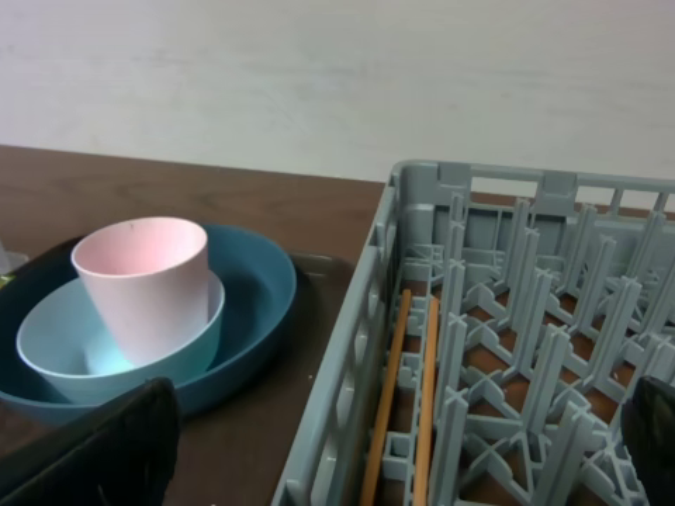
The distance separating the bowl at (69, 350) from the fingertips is 0.289 meters.
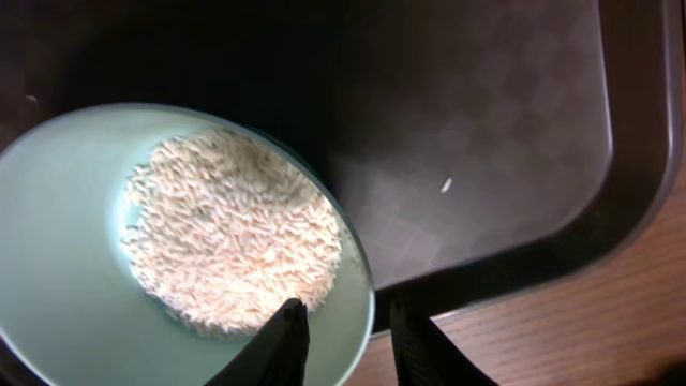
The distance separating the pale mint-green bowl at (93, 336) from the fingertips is 0.101 meters.
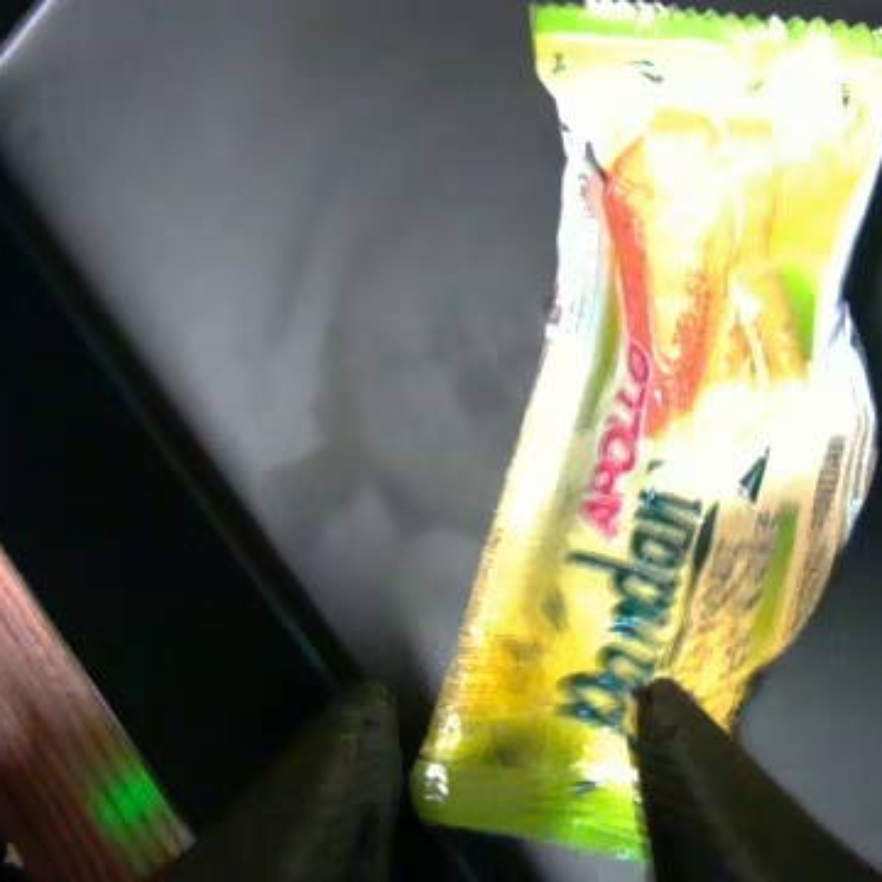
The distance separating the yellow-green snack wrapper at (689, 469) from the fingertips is 0.044 meters.
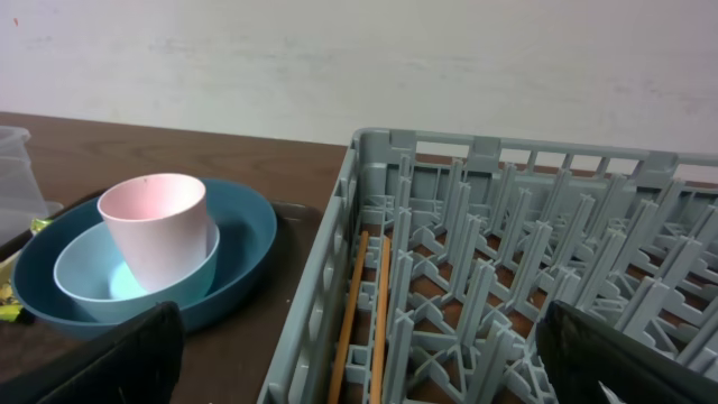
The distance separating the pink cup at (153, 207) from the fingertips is 0.277 meters.
